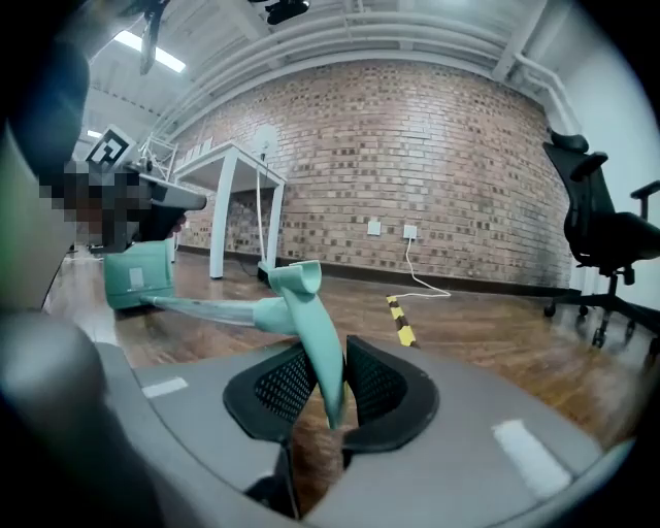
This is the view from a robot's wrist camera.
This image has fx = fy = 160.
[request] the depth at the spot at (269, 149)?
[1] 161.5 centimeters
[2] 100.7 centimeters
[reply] 2
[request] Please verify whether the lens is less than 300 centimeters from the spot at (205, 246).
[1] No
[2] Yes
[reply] 2
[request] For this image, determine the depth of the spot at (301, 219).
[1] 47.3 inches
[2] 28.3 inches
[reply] 1
